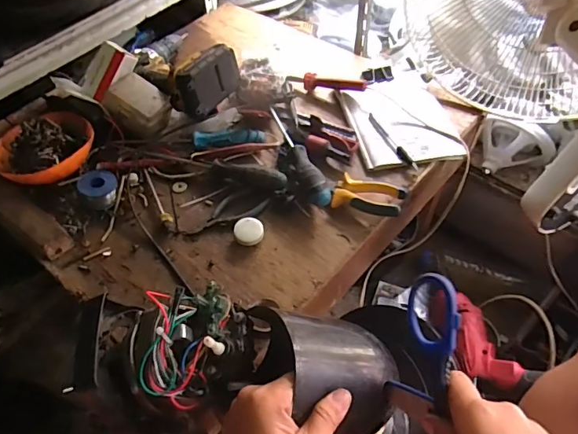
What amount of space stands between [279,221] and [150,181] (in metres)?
0.212

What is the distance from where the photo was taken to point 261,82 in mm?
781

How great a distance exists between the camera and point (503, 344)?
0.862 m

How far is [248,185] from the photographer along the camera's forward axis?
0.675 m

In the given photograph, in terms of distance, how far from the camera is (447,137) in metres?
0.719

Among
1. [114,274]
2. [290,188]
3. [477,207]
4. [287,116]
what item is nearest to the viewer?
[114,274]

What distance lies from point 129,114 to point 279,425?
1.816ft

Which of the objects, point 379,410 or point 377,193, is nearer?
point 379,410

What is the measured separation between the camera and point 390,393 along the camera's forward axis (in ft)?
1.252

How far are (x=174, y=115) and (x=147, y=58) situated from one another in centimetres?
12.9

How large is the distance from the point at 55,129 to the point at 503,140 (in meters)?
0.749

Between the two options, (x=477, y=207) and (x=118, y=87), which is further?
(x=477, y=207)

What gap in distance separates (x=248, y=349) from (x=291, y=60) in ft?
2.226

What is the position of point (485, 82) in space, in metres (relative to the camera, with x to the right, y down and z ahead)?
(0.342, -0.235, 0.843)

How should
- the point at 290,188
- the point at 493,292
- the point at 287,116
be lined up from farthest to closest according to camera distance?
the point at 493,292 > the point at 287,116 > the point at 290,188

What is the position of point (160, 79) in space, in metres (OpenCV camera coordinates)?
(-0.213, -0.226, 0.748)

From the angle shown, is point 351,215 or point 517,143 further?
point 517,143

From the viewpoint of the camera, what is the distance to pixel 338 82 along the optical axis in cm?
80.0

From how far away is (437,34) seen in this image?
912mm

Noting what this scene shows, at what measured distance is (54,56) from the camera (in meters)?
0.810

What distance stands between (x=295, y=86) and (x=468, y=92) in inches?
12.20

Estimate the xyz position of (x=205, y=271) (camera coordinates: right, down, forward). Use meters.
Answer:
(-0.111, 0.072, 0.593)

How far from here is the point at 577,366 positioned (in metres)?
0.460
